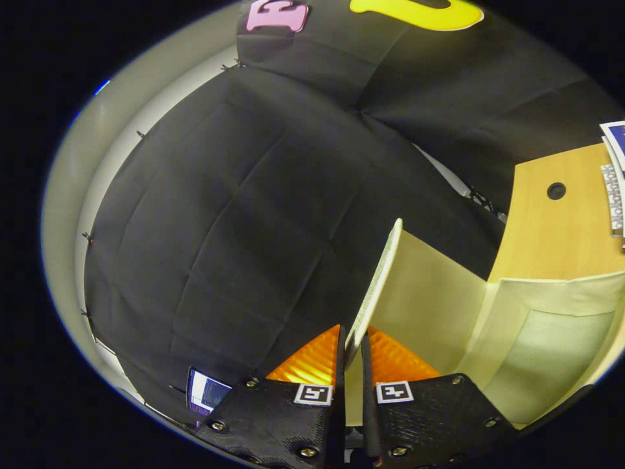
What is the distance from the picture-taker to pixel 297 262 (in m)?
0.63

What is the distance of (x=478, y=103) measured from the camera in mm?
338

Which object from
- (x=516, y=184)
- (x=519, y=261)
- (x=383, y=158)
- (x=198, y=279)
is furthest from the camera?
(x=383, y=158)

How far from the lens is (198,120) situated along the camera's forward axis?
1.963 ft

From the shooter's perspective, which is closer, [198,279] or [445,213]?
[198,279]

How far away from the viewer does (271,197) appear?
0.63 meters

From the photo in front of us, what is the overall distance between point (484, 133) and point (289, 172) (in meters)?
0.63

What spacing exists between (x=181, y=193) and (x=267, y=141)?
0.34m

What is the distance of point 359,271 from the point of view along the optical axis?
65.3 centimetres

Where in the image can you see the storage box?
(543, 339)

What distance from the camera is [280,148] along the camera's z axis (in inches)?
24.69

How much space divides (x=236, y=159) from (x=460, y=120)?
0.71 m

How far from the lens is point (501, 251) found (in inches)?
14.13

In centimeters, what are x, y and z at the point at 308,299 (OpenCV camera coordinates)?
(-1.9, 22.9, 63.0)

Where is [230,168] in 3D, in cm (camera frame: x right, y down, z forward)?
(-26.5, -23.6, 61.4)

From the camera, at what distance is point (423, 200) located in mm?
677

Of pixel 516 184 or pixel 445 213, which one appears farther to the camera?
pixel 445 213

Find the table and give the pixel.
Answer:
(556, 228)

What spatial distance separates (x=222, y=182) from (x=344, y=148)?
1.342ft
